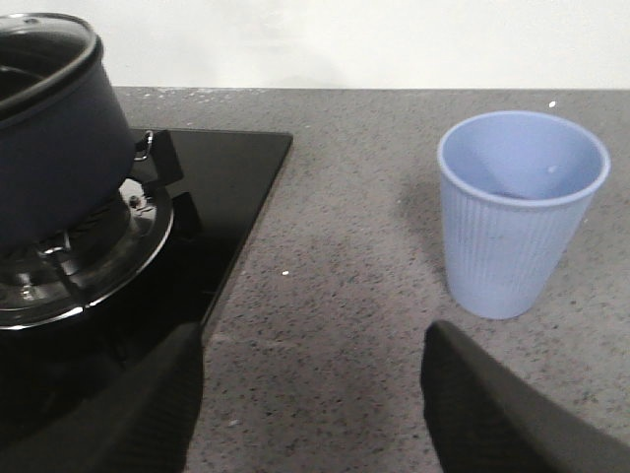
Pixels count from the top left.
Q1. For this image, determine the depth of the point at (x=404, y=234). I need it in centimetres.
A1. Around 36.6 centimetres.

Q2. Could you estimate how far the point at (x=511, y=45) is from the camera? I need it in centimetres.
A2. Around 48.1 centimetres.

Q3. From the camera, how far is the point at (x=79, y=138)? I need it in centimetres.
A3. Around 28.9 centimetres.

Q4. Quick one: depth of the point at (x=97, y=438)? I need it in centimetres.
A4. Around 6.8 centimetres.

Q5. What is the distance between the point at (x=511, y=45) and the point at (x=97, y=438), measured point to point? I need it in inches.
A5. Around 20.2 inches.

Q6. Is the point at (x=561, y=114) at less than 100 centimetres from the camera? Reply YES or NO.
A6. YES.

